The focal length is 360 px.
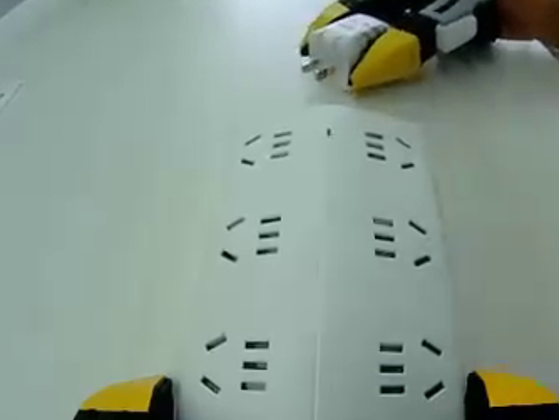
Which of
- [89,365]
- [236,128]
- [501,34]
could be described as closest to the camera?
[89,365]

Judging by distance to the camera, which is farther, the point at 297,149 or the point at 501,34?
the point at 501,34

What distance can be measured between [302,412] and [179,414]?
0.037 m

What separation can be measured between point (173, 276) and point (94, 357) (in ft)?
0.171

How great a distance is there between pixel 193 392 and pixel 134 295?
0.069m

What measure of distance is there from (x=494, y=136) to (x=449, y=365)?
0.519ft

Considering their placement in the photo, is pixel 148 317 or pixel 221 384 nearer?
pixel 221 384

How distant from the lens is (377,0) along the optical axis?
0.224 metres

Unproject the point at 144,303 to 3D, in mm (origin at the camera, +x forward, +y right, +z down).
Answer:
(143, -59, 40)

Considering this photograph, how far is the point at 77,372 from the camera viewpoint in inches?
4.90

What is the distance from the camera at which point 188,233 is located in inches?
6.43

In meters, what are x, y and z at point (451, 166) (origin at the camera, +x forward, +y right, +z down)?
(0.174, 0.092, -0.024)

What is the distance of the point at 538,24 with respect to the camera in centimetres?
20.9

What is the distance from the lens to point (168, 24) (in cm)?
33.1

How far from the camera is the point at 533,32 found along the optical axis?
0.714ft

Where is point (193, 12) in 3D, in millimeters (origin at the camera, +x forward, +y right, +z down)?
(344, -100, -219)

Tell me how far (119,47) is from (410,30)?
280 mm

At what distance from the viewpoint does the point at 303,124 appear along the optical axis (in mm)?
159

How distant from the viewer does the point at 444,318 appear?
0.099m

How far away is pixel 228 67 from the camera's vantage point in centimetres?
25.3

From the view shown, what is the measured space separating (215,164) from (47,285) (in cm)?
11.2

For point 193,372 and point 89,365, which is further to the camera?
point 89,365

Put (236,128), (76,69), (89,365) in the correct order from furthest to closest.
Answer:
(76,69) > (236,128) > (89,365)
